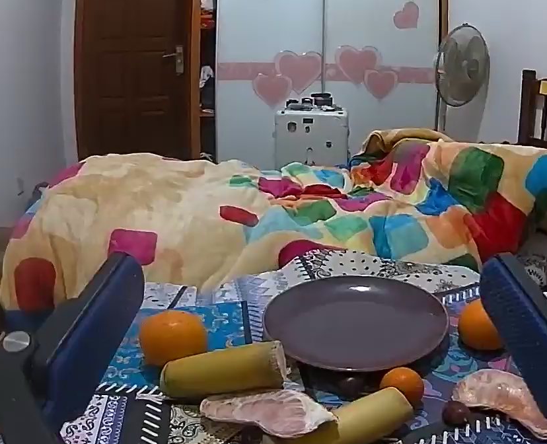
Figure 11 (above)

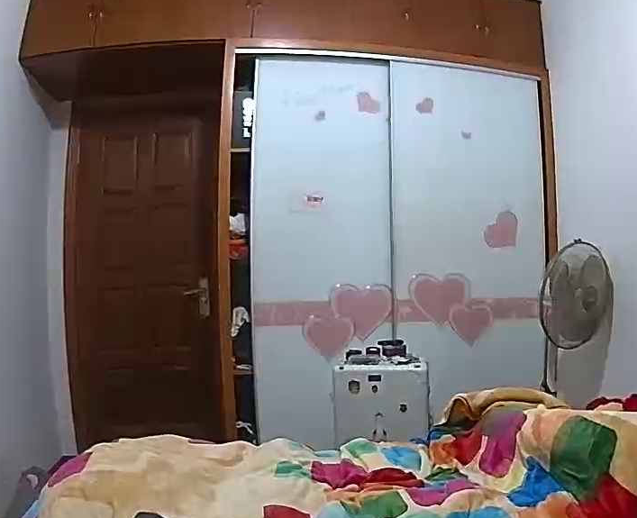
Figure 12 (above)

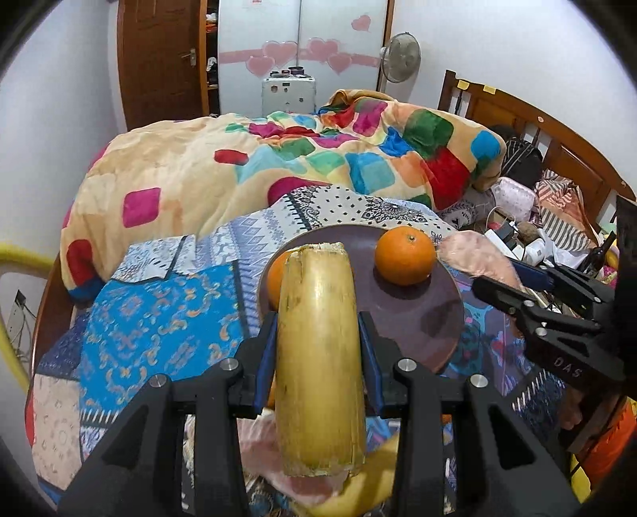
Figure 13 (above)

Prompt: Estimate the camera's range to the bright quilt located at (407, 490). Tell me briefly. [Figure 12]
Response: Approximately 3.2 ft.

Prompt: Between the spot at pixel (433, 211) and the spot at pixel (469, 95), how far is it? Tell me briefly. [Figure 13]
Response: 3.9 ft or so.

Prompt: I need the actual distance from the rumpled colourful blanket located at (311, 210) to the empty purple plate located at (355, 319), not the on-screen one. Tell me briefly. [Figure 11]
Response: It's about 1.6 ft.

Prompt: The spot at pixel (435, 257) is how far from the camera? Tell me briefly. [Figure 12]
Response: The camera is 8.0 ft from the spot at pixel (435, 257).

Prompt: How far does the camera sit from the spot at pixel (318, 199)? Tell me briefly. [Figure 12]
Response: 7.9 ft or so.

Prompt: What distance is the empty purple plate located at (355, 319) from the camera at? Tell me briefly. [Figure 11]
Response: That's 1.4 ft.

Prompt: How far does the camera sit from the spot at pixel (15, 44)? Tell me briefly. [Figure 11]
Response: 5.6 ft from the camera.

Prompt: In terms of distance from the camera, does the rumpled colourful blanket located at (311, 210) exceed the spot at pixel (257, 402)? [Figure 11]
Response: Yes.

